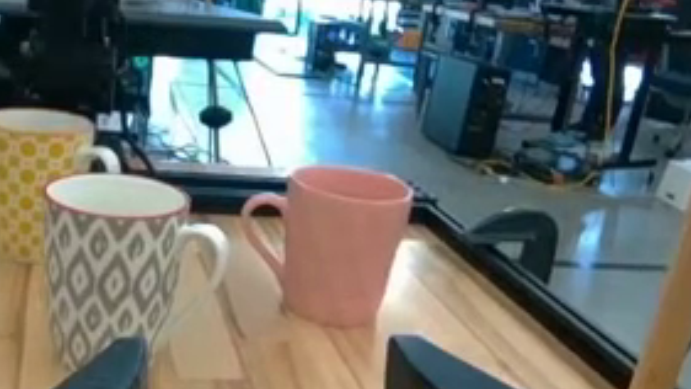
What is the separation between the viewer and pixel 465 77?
16.114ft

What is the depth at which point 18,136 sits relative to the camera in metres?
0.558

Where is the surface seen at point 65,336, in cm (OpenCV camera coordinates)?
(-16.5, 8.4, 44.9)

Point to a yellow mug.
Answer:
[40,180]

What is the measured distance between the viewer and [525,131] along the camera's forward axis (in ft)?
17.380

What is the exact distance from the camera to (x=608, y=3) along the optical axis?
15.646ft

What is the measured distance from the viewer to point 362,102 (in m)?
5.419

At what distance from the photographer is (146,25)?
3.596ft

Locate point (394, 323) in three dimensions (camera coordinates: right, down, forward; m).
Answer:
(0.034, 0.096, 0.604)

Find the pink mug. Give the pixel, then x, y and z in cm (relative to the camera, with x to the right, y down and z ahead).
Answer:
(343, 242), at (-0.4, 3.4, 56.4)

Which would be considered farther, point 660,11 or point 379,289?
point 660,11

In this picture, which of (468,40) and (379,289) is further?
(468,40)

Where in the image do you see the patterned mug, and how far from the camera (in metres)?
(114,269), 0.426 metres

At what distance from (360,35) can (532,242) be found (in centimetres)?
454.4

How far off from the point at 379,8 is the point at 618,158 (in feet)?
5.558

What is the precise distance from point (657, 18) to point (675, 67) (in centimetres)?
35.6

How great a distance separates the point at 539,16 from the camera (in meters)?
4.943

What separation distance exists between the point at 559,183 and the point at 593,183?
9.77 inches

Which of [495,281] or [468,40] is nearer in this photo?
[495,281]

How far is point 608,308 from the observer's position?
3.220 meters
